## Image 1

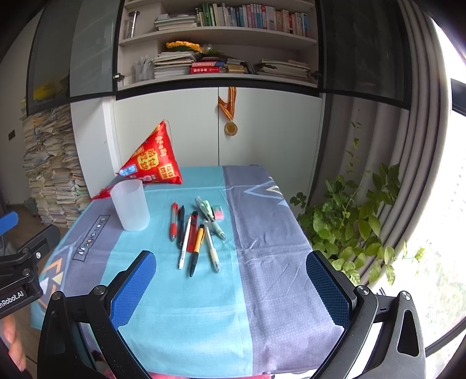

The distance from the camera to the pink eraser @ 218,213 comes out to 40.7 centimetres.
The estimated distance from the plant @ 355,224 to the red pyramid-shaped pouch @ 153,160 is 72.7 centimetres.
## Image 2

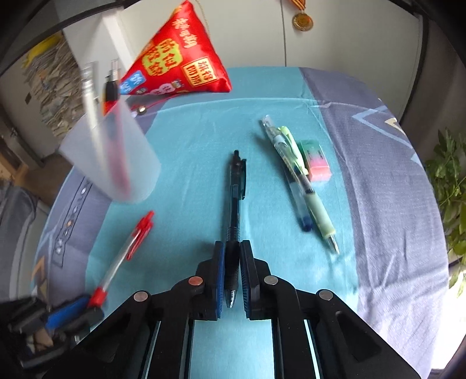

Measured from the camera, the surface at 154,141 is 22.2 centimetres away.
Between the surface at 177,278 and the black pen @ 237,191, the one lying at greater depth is the black pen @ 237,191.
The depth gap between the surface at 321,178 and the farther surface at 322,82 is 10.1 centimetres.
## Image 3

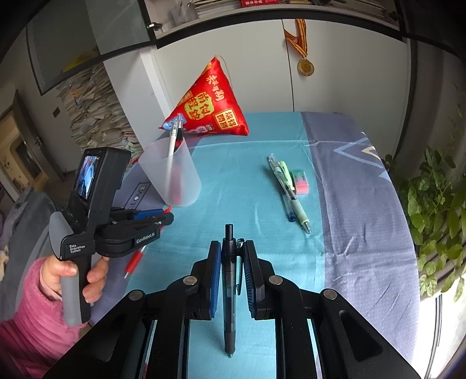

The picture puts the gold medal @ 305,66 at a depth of 46.0 centimetres.
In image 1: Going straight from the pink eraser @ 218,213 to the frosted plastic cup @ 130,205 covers 19.5 centimetres.
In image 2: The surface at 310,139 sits 17.8 centimetres from the camera.
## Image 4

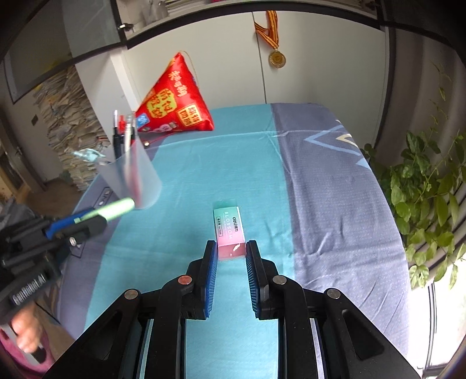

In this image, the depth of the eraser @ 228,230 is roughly 12.5 centimetres.
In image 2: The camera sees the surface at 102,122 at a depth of 9.8 centimetres.
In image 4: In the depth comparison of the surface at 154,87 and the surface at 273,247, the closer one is the surface at 273,247.
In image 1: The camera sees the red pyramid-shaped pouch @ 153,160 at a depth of 48.6 centimetres.
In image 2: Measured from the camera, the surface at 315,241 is 12.4 centimetres away.
